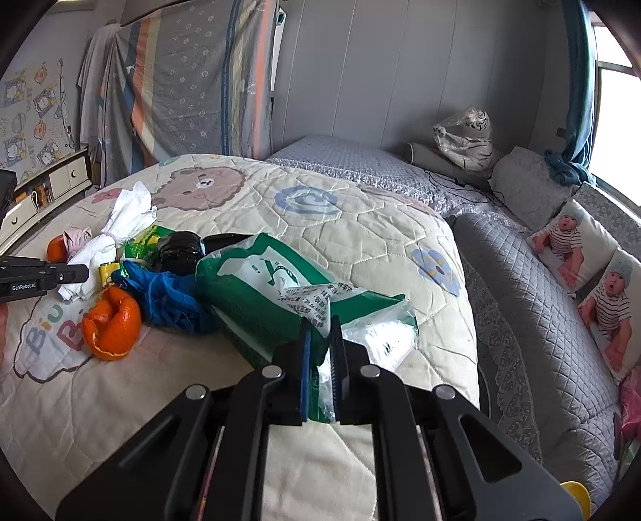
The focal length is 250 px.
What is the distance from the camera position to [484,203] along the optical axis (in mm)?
1121

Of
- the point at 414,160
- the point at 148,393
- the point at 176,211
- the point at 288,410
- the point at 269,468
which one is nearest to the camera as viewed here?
the point at 288,410

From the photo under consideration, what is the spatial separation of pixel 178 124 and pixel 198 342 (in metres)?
1.796

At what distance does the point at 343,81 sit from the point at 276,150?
80.6cm

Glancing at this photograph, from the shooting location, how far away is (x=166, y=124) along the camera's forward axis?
4.351 ft

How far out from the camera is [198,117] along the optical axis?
4.275 ft

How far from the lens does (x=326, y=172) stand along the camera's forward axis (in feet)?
3.389

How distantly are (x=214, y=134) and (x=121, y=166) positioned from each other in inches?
41.22

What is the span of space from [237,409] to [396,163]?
1656 mm

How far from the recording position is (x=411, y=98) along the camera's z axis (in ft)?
4.975

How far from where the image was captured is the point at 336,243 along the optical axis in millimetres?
302

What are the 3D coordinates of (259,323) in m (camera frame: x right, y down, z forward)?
(-0.035, 0.036, 0.136)

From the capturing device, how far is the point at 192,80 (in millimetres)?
1148

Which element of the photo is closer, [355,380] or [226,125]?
[355,380]

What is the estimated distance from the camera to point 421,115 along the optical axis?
1.577 metres

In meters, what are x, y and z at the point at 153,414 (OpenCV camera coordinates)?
(-0.111, 0.103, 0.111)

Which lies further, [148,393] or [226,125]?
[226,125]

